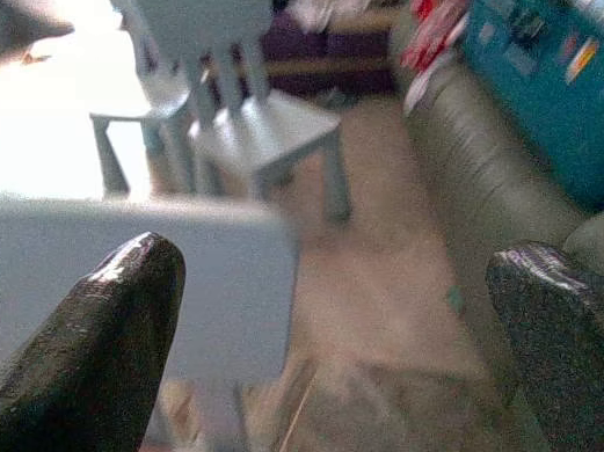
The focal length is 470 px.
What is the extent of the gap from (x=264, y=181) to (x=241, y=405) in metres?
0.57

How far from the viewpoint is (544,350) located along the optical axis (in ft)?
0.27

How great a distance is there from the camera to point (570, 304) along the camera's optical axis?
0.239 ft

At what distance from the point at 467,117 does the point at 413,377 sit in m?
0.47

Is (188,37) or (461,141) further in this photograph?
(188,37)

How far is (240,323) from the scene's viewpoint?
374 mm

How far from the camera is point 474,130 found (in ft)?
2.56

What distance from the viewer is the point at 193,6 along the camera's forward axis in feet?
3.12

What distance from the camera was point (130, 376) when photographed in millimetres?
73

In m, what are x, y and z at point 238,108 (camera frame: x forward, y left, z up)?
(1.113, 0.151, 0.277)

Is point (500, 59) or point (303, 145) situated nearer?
point (500, 59)

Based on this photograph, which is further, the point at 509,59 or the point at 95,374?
the point at 509,59

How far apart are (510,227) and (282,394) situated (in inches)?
19.78

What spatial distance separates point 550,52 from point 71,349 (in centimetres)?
71.3

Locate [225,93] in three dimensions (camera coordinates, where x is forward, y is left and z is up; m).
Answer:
(1.081, 0.176, 0.304)

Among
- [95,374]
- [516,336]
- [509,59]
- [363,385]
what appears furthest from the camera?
[363,385]

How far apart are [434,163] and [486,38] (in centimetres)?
23.5

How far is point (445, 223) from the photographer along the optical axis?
0.87 m

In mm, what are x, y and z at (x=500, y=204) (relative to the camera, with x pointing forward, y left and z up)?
(661, -278, 29)

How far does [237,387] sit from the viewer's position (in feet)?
1.44

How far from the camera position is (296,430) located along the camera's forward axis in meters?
0.82

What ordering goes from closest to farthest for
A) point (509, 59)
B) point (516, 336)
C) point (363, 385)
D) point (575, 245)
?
point (516, 336), point (575, 245), point (509, 59), point (363, 385)

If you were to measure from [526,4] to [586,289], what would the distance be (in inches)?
29.72
